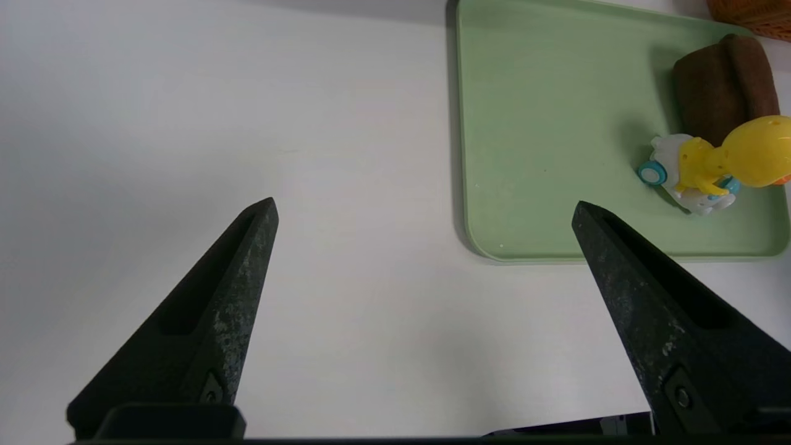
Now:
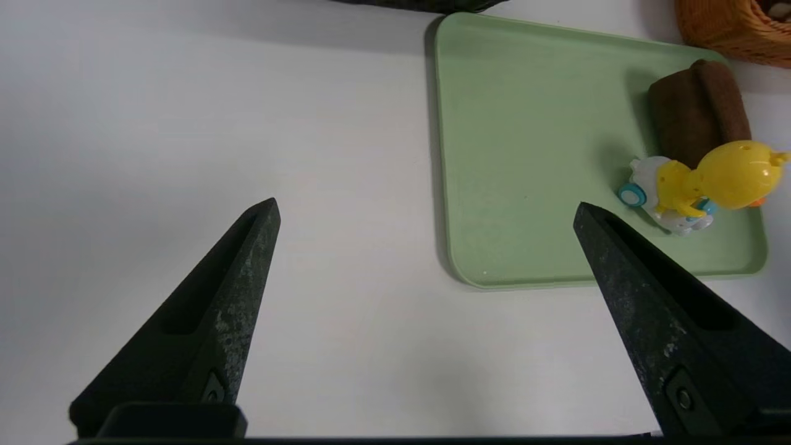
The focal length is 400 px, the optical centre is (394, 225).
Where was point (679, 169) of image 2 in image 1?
[702, 146]
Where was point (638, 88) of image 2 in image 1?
[662, 65]
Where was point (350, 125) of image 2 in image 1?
[371, 96]
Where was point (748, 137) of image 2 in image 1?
[776, 113]
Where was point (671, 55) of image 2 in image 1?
[699, 31]
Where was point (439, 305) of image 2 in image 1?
[455, 277]
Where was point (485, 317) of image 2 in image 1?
[501, 291]
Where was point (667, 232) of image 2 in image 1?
[687, 212]
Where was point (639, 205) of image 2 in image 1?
[659, 183]
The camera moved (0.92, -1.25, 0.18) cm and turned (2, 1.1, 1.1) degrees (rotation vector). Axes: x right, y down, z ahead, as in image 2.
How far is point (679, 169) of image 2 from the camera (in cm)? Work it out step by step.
Match in image 1: (702, 146)
Lens distortion: small
With the camera's turn undone = (702, 146) rotated by (-2, -1.1, -1.1) degrees = (687, 156)
Parallax in y = 156 - 169 = -13 px
Pixels from centre = 156 - 225 = -69 px
Depth = (focal length · move down - pixels from centre · move ahead) / parallax = (400 · (-1.25) - (-69) · 0.18) / (-13) = (-500 - (-12.42)) / (-13) = -487.58 / (-13) = 37.5 cm
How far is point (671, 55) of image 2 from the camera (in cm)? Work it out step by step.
Match in image 1: (699, 31)
Lens distortion: small
With the camera's turn undone = (699, 31) rotated by (-2, -1.1, -1.1) degrees = (679, 45)
Parallax in y = 45 - 55 = -10 px
Pixels from centre = 45 - 225 = -180 px
Depth = (focal length · move down - pixels from centre · move ahead) / parallax = (400 · (-1.25) - (-180) · 0.18) / (-10) = (-500 - (-32.4)) / (-10) = -467.6 / (-10) = 46.8 cm
